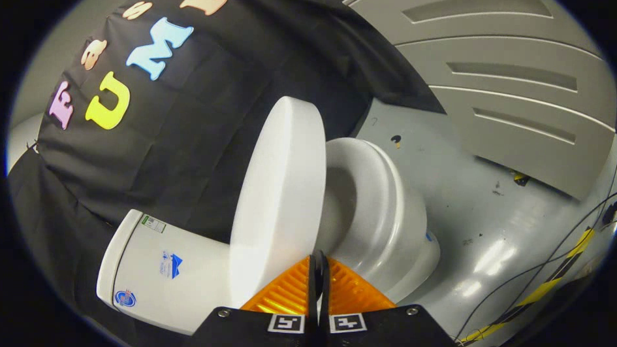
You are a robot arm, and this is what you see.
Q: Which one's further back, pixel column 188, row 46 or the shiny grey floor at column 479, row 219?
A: pixel column 188, row 46
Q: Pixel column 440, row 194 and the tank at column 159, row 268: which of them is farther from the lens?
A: pixel column 440, row 194
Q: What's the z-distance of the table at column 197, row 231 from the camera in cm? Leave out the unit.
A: Not found.
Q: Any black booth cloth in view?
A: Yes.
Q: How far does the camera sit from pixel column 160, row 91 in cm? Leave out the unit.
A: 82.0
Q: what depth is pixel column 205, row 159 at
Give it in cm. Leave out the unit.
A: 98.3
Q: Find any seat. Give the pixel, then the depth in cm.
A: column 384, row 206, 21.8 cm
